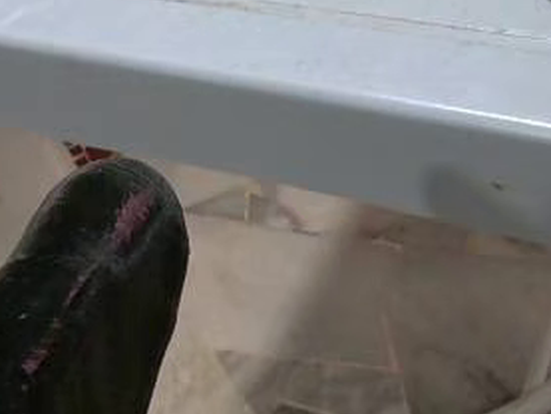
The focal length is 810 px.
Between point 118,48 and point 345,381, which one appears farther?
point 345,381

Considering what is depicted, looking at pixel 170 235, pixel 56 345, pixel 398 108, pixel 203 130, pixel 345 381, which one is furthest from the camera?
pixel 345 381

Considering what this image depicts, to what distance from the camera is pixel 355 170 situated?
0.717 feet

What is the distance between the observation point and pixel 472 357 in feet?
3.00

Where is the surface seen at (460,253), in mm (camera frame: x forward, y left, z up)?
(1006, -235, -59)

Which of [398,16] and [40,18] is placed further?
[40,18]

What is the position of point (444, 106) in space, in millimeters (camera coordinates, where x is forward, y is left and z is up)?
(192, -41, 25)

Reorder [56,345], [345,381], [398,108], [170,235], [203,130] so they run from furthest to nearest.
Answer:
[345,381] → [203,130] → [398,108] → [170,235] → [56,345]

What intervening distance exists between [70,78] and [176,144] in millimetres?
37

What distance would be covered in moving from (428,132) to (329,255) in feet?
2.82

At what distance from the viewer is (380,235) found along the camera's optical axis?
1.05 m

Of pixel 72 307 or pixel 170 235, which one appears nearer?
pixel 72 307

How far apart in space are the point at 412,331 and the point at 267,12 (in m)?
0.77

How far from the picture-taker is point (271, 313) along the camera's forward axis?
101.8cm

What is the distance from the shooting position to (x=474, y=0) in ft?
0.71

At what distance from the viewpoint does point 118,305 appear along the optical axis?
0.08 m

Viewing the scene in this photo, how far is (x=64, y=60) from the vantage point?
9.69 inches

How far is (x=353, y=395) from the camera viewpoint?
926 mm

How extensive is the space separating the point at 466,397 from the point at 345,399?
0.14 metres

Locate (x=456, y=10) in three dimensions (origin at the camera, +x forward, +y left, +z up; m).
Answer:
(0.215, -0.049, 0.054)

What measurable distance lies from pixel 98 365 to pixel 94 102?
0.617 ft

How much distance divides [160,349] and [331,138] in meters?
0.13

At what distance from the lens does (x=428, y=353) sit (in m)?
0.93
